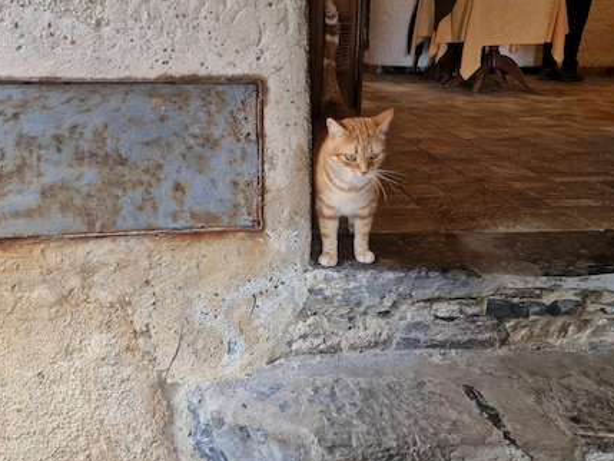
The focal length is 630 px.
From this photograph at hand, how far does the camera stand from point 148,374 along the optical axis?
1699 mm

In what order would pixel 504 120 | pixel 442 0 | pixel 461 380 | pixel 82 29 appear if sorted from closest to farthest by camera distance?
1. pixel 82 29
2. pixel 461 380
3. pixel 504 120
4. pixel 442 0

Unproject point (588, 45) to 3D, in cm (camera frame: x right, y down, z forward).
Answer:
(289, -190, 646)

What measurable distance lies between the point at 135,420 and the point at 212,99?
89 cm

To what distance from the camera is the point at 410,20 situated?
6.40 meters

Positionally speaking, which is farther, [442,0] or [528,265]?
[442,0]

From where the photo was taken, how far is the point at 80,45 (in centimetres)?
142

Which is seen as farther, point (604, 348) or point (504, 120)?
point (504, 120)

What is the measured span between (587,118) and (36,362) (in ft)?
12.0

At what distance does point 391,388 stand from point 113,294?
76 centimetres

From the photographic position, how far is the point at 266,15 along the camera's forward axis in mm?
1474

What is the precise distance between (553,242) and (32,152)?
1480mm

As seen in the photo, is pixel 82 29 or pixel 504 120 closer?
pixel 82 29

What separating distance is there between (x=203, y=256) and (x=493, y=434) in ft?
2.69

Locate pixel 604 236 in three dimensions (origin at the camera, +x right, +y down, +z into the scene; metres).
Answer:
(0.91, 0.02, 1.96)

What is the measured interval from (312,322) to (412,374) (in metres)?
0.30

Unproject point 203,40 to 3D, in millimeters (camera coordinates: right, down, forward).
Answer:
(-247, -454, 1468)

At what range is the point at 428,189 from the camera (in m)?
2.43

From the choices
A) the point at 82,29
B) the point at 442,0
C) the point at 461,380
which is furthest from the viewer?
the point at 442,0

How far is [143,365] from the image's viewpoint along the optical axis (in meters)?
1.69

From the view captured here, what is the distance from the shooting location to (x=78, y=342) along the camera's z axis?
64.5 inches

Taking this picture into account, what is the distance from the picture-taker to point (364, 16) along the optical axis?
99.3 inches

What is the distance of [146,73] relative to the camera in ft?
4.81
